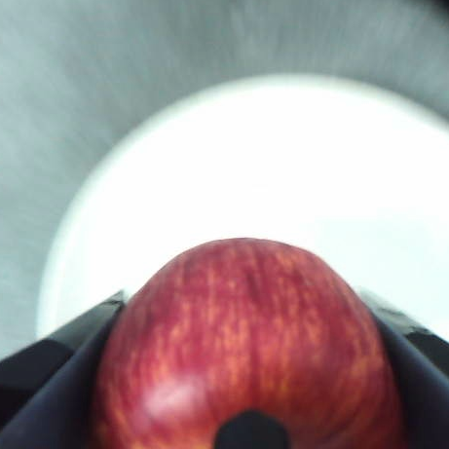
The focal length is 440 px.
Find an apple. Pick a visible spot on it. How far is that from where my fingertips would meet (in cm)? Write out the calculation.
Where the fingertips would meet: at (244, 298), depth ≈ 13.4 cm
Apple: at (246, 324), depth ≈ 8.2 cm
Forward = object depth − fingertip depth = 8.2 − 13.4 = -5.2 cm
Right of the fingertips ≈ 0.1 cm
Down from the fingertips ≈ -0.5 cm
Straight-line distance = √(forward² + right² + down²) = √((-5.2)² + 0.1² + (-0.5)²) = 5.2 cm
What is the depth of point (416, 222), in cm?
19.2
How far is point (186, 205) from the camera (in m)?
0.208
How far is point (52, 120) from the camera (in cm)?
22.6
